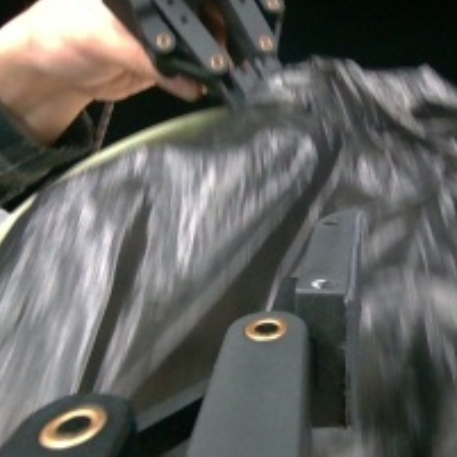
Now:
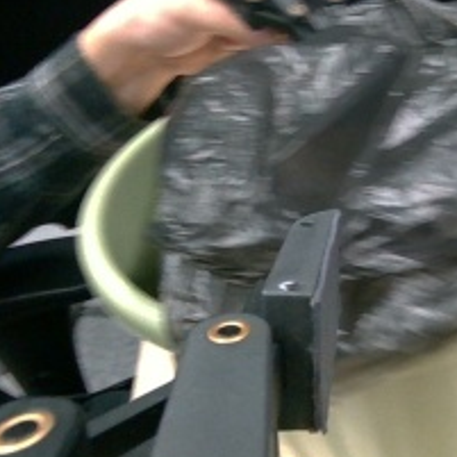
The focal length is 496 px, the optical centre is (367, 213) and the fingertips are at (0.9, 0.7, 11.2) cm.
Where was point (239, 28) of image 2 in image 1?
[153, 71]
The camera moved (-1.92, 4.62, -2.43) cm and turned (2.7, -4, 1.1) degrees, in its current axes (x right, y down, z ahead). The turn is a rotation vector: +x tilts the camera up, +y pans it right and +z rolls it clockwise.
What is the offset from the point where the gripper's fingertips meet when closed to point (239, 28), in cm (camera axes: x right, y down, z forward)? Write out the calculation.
In image 1: (153, 71)
Lens distortion: small
Corrected for the turn = (153, 71) rotated by (-2.7, 4, -1.1) degrees = (193, 103)
Disparity in y = 103 − 28 = 75 px
Pixels from centre = 103 − 213 = -110 px
Depth = (focal length × move down − pixels from centre × move ahead) / disparity = (496 × 4.62 − (-110) × (-2.43)) / 75 = (2291.52 − 267.3) / 75 = 2024.22 / 75 = 27.0 cm
Right of the camera = (x − centre x) × depth / focal length = (239 − 367) × 27.0 / 496 = -7.0 cm
Down from the camera = (y − centre y) × depth / focal length = (28 − 213) × 27.0 / 496 = -10.1 cm
Offset = (right, down, depth) − fingertips = (-7.0, -10.1, 27.0) − (0.9, 0.7, 11.2) = (-7.9, -10.8, 15.8) cm
Is that point where the fingertips would close? no
